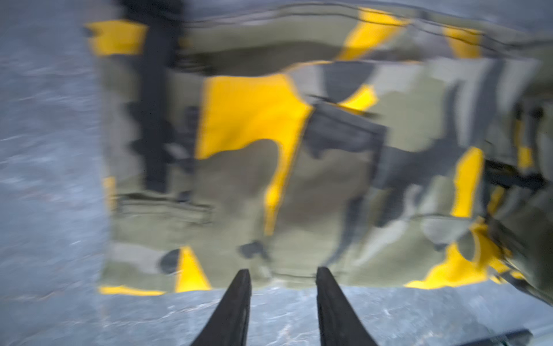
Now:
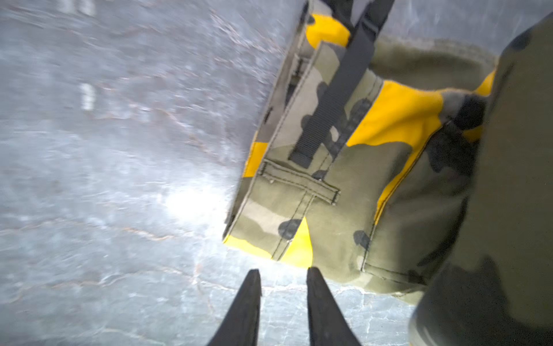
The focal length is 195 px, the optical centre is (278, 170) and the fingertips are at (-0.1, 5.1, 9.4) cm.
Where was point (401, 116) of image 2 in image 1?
[249, 111]
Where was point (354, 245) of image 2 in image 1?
[247, 259]
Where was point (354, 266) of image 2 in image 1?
[261, 276]
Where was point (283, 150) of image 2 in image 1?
[132, 182]
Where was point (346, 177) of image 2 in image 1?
[216, 192]
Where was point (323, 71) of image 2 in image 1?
[125, 90]
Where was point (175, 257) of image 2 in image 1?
[72, 309]
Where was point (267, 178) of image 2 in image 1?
[126, 215]
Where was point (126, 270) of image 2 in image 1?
[24, 335]
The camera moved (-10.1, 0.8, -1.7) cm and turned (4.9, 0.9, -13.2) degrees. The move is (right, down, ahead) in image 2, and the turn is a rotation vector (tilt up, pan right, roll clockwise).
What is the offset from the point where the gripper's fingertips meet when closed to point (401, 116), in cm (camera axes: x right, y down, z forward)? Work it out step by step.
In image 1: (249, 111)
Lens distortion: small
With the camera's turn undone = (249, 111) rotated by (-4.9, -0.9, 13.2) degrees = (259, 123)
Disparity in x = 259 − 401 = -142 px
Pixels from centre = 259 − 278 = -19 px
Depth = (focal length × move right − pixels from centre × move ahead) ÷ disparity = (195 × (-10.1) − (-19) × (-1.7)) ÷ (-142) = (-1969.5 − 32.3) ÷ (-142) = -2001.8 ÷ (-142) = 14.1 cm
Right of the camera ≈ 8.9 cm
Down from the camera ≈ -3.6 cm
From the fingertips = (right, down, depth) − fingertips = (8.9, -3.6, 14.1) − (-0.1, 5.1, 9.4) = (9.0, -8.7, 4.7) cm
Between the fingers? no
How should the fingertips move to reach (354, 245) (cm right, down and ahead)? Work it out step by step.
In image 1: (247, 259)
Lens distortion: small
With the camera's turn undone = (247, 259) rotated by (-4.9, -0.9, 13.2) degrees = (220, 270)
Disparity in x = 220 − 354 = -134 px
Pixels from centre = 220 − 278 = -58 px
Depth = (focal length × move right − pixels from centre × move ahead) ÷ disparity = (195 × (-10.1) − (-58) × (-1.7)) ÷ (-134) = (-1969.5 − 98.6) ÷ (-134) = -2068.1 ÷ (-134) = 15.4 cm
Right of the camera ≈ 6.0 cm
Down from the camera ≈ 5.5 cm
From the fingertips = (right, down, depth) − fingertips = (6.0, 5.5, 15.4) − (-0.1, 5.1, 9.4) = (6.1, 0.4, 6.0) cm
Between the fingers? no
